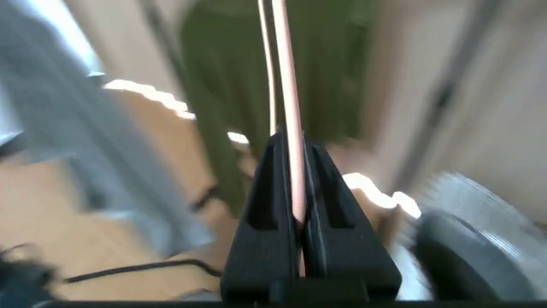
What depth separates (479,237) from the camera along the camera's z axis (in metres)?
0.744

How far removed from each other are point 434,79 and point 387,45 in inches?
6.39

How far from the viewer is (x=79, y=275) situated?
1.027 meters

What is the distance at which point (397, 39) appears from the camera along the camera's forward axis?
0.728 meters

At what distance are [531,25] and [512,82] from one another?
0.144 meters

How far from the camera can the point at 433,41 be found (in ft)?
2.267

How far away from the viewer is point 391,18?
0.694 metres

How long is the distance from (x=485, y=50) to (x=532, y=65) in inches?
4.01

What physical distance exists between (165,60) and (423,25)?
1.062 metres

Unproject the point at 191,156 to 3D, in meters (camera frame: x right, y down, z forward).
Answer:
(-0.399, 0.011, 1.397)

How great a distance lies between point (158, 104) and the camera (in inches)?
63.79

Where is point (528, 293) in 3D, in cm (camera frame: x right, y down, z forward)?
(59.8, 32.4, 64.2)

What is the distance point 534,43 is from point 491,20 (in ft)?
0.337

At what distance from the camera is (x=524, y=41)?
604 millimetres

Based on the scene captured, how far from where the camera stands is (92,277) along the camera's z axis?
1023 mm

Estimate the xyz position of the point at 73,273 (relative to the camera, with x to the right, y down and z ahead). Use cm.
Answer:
(-74.1, 44.8, 103.3)

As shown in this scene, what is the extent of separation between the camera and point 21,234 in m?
1.151
